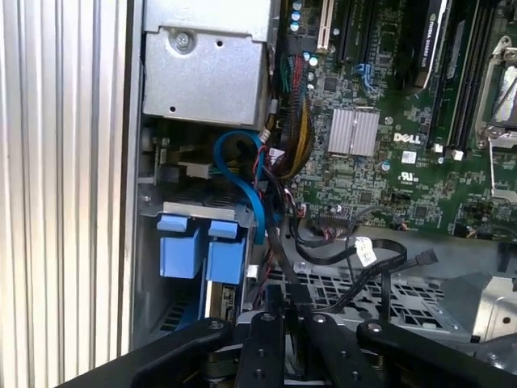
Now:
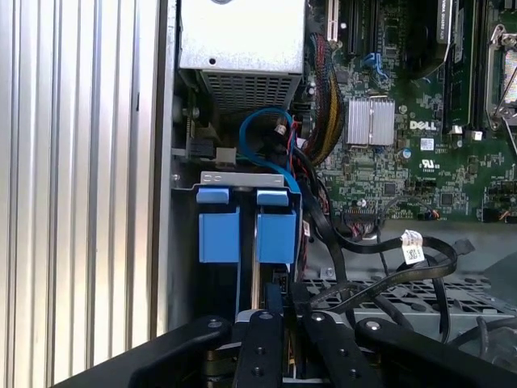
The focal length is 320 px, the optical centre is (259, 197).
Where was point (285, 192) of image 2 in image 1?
[235, 225]
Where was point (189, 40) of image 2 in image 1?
[152, 88]
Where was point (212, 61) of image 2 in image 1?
[172, 109]
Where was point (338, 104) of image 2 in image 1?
[308, 129]
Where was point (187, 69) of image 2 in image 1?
[149, 114]
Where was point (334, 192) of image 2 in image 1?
[311, 196]
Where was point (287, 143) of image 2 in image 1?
[253, 166]
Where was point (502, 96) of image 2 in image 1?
[494, 114]
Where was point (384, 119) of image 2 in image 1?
[366, 130]
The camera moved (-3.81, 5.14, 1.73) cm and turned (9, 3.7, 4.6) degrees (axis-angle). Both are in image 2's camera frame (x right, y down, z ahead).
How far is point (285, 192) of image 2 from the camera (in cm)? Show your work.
Match in image 1: (235, 225)
Lens distortion: small
With the camera's turn undone = (235, 225) rotated by (-9, -3.7, -4.6) degrees = (218, 280)
Parallax in y = 280 - 192 = 88 px
Pixels from centre = 280 - 197 = 83 px
Depth = (focal length × move down - pixels from centre × move ahead) / parallax = (320 × 5.14 - 83 × 1.73) / 88 = (1644.8 - 143.59) / 88 = 1501.21 / 88 = 17.1 cm
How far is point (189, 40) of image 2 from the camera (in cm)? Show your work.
Match in image 1: (152, 88)
Lens distortion: small
With the camera's turn undone = (152, 88) rotated by (-9, -3.7, -4.6) degrees = (127, 149)
Parallax in y = 149 - 40 = 109 px
Pixels from centre = 149 - 197 = -48 px
Depth = (focal length × move down - pixels from centre × move ahead) / parallax = (320 × 5.14 - (-48) × 1.73) / 109 = (1644.8 - (-83.04)) / 109 = 1727.84 / 109 = 15.9 cm
